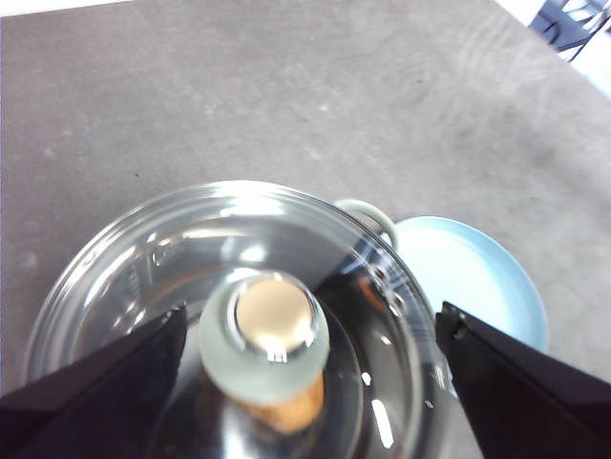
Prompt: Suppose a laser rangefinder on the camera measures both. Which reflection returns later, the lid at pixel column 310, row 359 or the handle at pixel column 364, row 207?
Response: The handle.

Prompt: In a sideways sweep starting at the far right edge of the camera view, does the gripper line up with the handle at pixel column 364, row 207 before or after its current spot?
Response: Before.

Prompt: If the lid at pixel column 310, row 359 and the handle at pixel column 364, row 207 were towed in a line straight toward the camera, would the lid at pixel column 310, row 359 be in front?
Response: Yes.

